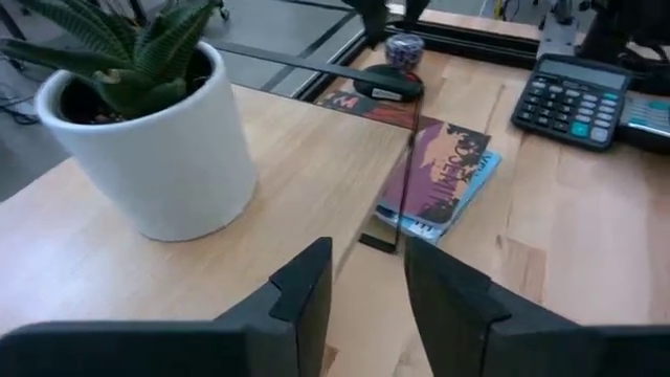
Does the spot at pixel (40, 157) lie beyond 31 inches of the camera?
=> yep
The spot at pixel (286, 113) is how far from the spot at pixel (205, 191), in inches? No need to be exact.
=> 4
In this photo, does the spot at pixel (30, 301) lie less than 11 inches from the point the shot was taken from?
=> yep
